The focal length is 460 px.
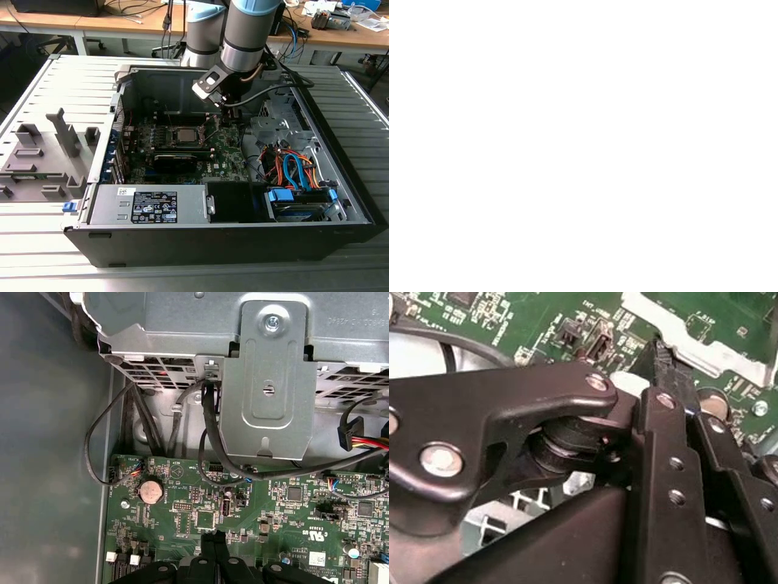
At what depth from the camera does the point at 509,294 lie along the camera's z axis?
0.626 ft

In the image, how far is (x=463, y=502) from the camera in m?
0.072

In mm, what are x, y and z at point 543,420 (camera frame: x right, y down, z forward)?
(-9, -4, 104)

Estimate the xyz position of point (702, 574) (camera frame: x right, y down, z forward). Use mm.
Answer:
(18, 21, 71)

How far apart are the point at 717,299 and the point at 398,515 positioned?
0.527 feet

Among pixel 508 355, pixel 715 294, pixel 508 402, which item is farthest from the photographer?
pixel 508 355

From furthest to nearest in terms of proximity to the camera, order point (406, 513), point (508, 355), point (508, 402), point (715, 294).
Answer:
1. point (508, 355)
2. point (715, 294)
3. point (508, 402)
4. point (406, 513)

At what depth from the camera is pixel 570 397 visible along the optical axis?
4.18 inches

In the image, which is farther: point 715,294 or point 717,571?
point 715,294

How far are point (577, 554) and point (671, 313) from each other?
14.4 cm

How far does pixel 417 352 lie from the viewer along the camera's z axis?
8.72 inches

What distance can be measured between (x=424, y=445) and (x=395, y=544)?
0.049ft

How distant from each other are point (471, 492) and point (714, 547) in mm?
47

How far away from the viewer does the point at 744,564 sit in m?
0.086

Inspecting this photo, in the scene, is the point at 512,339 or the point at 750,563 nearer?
the point at 750,563

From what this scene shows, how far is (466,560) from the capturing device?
6.9 cm

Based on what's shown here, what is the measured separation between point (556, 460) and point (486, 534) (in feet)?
0.173

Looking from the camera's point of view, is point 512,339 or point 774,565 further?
point 512,339

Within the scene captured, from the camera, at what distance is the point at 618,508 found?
0.088 meters

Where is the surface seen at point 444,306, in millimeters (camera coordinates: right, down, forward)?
(-58, -55, 195)

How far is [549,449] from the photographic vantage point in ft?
0.384

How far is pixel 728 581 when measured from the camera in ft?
0.267

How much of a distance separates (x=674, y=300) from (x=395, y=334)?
12.8 centimetres
